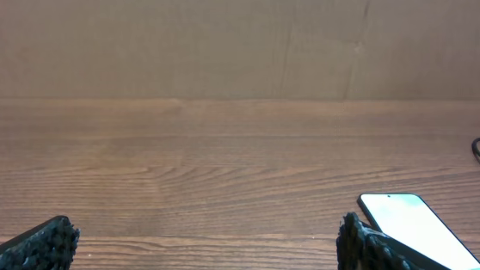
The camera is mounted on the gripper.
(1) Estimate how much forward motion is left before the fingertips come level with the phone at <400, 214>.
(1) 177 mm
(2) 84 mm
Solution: 1
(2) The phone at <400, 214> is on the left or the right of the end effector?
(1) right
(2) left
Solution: 1
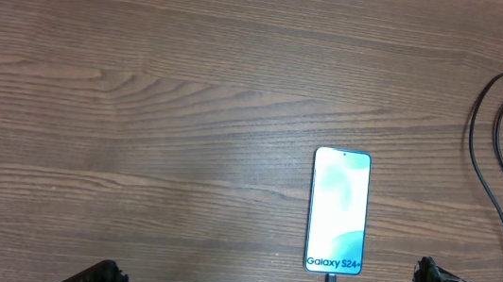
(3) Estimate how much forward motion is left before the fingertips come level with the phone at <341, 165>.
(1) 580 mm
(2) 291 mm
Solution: 2
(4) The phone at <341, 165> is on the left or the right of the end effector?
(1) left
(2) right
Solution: 2
